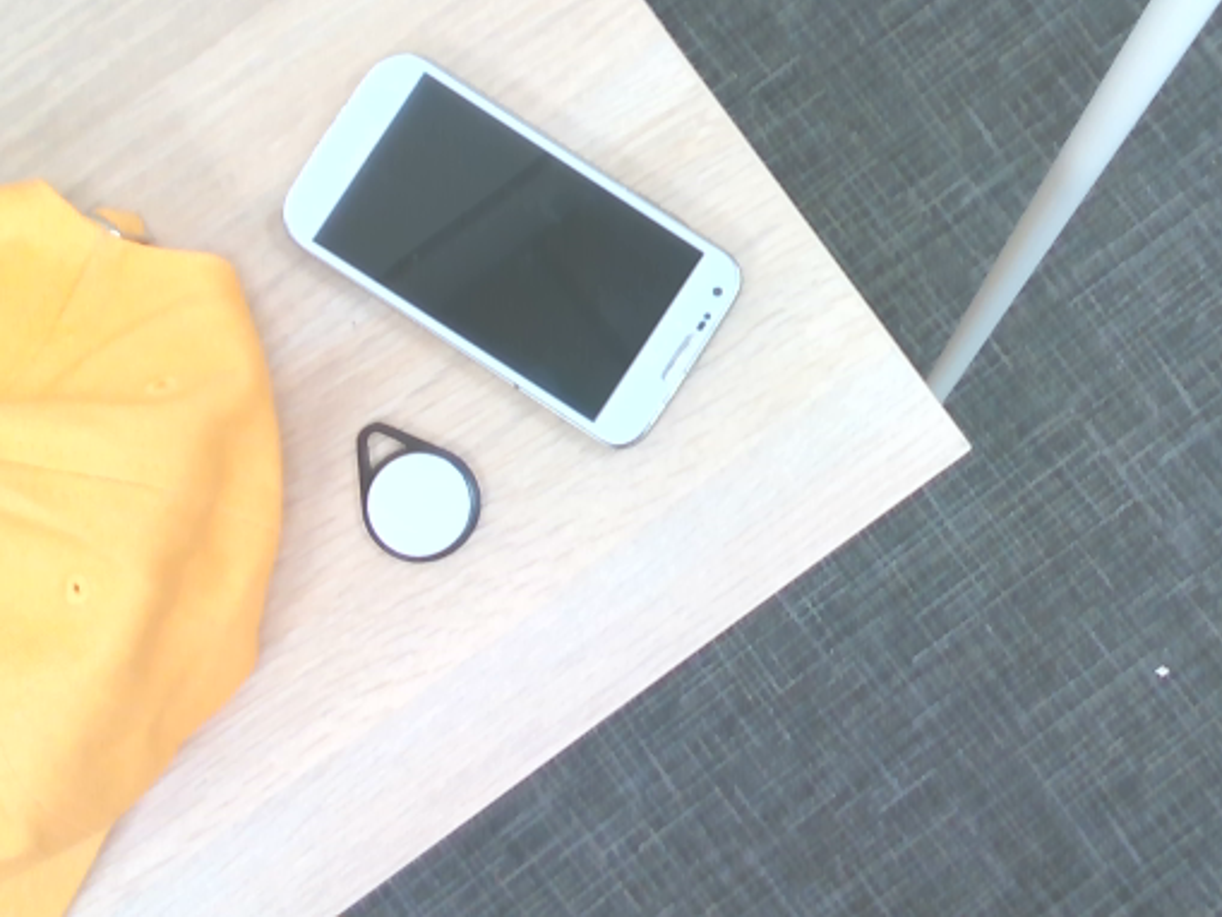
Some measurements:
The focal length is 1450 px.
Question: How long is the white phone at column 510, row 243 in reality?
A: 9.1 centimeters
B: 13.9 centimeters
Answer: B

Question: Edge to edge, how wide is the white phone at column 510, row 243?
A: 4.9 centimeters
B: 7.2 centimeters
Answer: B

Question: Of the cap at column 123, row 558 and the round key fob at column 421, row 493, which has the smaller depth?
A: the round key fob
B: the cap
Answer: B

Question: Along the viewing direction, how far away is the white phone at column 510, row 243?
A: 46.9 centimeters
B: 211.7 centimeters
C: 450.1 centimeters
D: 99.6 centimeters
Answer: A

